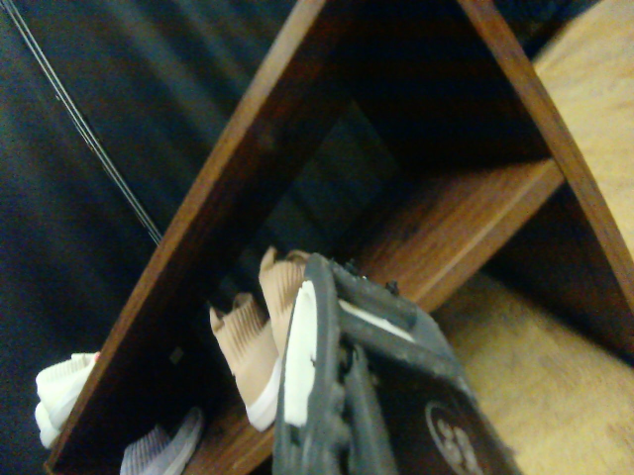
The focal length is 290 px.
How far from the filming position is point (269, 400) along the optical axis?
0.587ft
